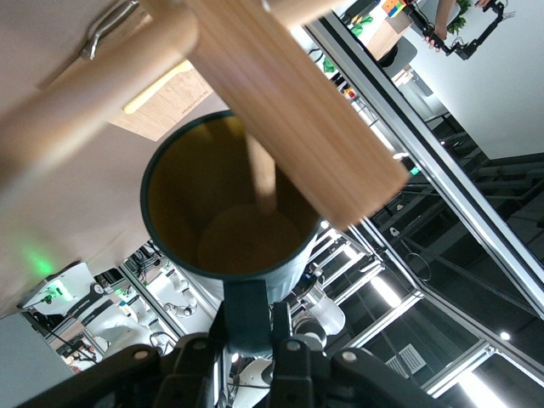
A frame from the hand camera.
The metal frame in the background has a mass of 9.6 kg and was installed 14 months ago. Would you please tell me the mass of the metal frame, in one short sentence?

The metal frame has a mass of 9.6 kg.

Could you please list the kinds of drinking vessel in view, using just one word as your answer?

Mug

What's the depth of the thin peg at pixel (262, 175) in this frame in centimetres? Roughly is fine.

15

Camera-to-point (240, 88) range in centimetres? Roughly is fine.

8

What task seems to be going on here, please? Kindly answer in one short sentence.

A gripper seems to be placing a mug onto, or taking it off, a wooden peg.

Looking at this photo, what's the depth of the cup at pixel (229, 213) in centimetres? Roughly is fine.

20

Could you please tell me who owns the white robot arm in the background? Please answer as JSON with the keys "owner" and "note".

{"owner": null, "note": "I can't tell who owns the robot arm from the photo."}

